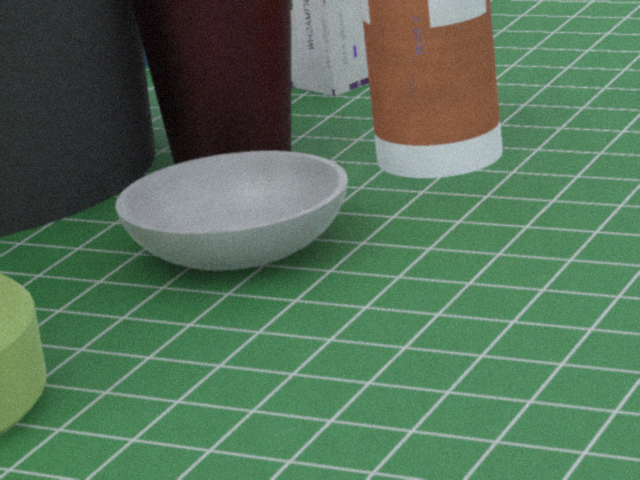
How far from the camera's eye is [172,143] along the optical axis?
36.59 inches

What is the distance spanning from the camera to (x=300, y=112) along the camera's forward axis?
1013mm

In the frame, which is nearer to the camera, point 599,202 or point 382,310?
point 382,310

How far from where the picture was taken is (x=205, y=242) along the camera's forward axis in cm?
79.5

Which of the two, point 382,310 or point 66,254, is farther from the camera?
point 66,254

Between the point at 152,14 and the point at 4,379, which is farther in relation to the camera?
the point at 152,14

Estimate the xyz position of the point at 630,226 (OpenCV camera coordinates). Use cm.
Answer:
(12.5, -0.5, 82.3)

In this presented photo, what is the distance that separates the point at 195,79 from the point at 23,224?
0.323ft

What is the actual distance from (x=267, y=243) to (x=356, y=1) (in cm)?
26.0

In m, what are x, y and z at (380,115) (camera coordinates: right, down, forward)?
(0.027, -0.055, 0.907)

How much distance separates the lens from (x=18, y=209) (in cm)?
89.2

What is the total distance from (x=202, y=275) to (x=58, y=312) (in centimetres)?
6.1

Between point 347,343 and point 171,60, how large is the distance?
0.207 metres

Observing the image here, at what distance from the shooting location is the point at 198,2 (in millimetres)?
882

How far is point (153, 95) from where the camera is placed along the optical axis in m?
1.068

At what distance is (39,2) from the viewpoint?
871mm

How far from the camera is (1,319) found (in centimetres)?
71.1
